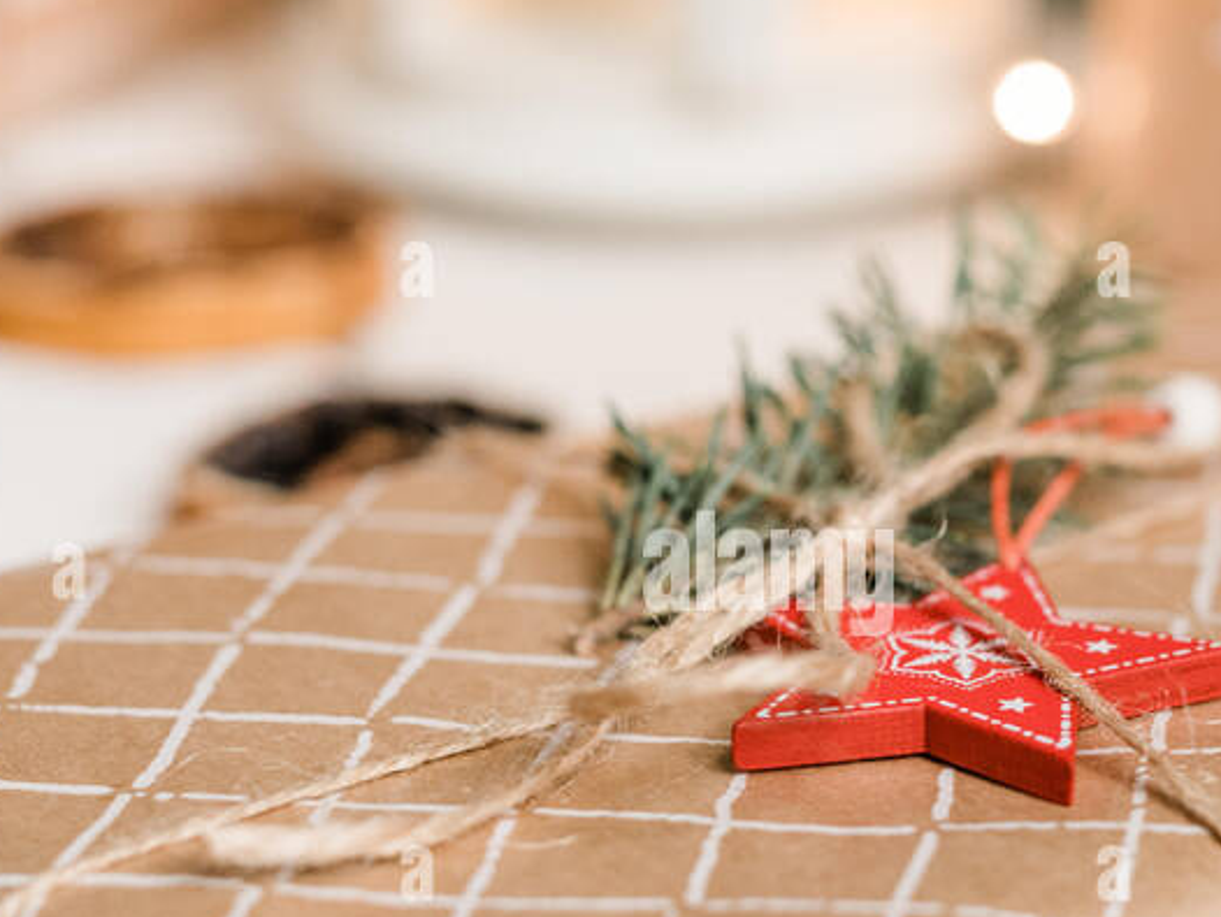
Query: What is the distance between the red wooden star ornament at pixel column 976, row 686 and the pine sprig at pixel column 899, row 388, measured point to point? Round it. Say it as you would aloud.
Result: Six centimetres
